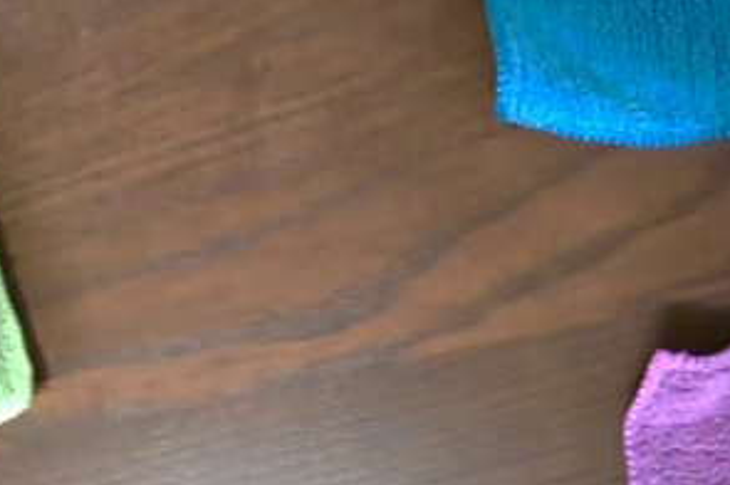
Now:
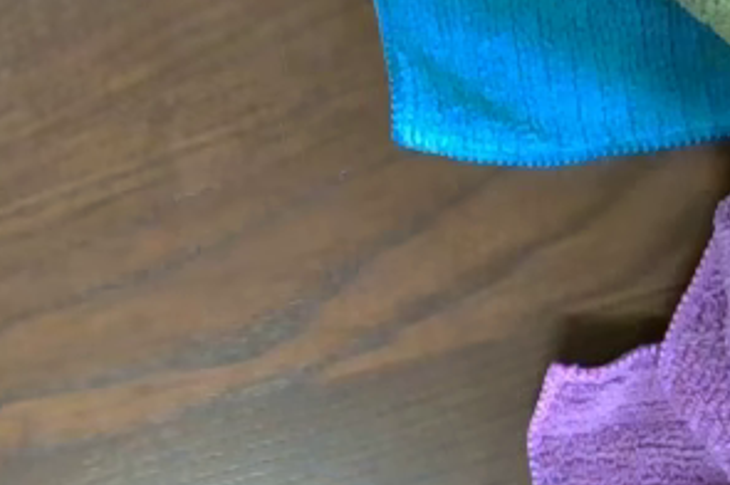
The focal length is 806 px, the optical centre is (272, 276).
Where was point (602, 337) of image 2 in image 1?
[702, 327]
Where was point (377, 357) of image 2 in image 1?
[466, 337]
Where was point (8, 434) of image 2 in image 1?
[79, 401]
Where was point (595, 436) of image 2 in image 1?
[695, 427]
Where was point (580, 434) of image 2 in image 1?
[679, 424]
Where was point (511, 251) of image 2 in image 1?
[612, 233]
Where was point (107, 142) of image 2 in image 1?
[191, 106]
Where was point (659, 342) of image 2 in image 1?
out of view
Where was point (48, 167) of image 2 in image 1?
[128, 130]
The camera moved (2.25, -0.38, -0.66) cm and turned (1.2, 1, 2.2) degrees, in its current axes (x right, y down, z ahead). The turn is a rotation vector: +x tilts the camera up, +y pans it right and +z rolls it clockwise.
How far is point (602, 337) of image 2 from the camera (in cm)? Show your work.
Match in image 1: (702, 327)
Lens distortion: small
Corrected for the turn = (702, 327) rotated by (-1.2, -1, -2.2) degrees = (687, 327)
Parallax in x = 687 − 602 = 85 px
Pixels from centre = 687 − 272 = 415 px
Depth = (focal length × move right − pixels from centre × move ahead) ÷ parallax = (806 × 2.25 − 415 × (-0.66)) ÷ 85 = (1813.5 − (-273.9)) ÷ 85 = 2087.4 ÷ 85 = 24.6 cm
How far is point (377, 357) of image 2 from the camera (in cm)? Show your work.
Match in image 1: (466, 337)
Lens distortion: small
Corrected for the turn = (466, 337) rotated by (-1.2, -1, -2.2) degrees = (454, 347)
Parallax in x = 454 − 377 = 77 px
Pixels from centre = 454 − 272 = 182 px
Depth = (focal length × move right − pixels from centre × move ahead) ÷ parallax = (806 × 2.25 − 182 × (-0.66)) ÷ 77 = (1813.5 − (-120.12)) ÷ 77 = 1933.62 ÷ 77 = 25.1 cm
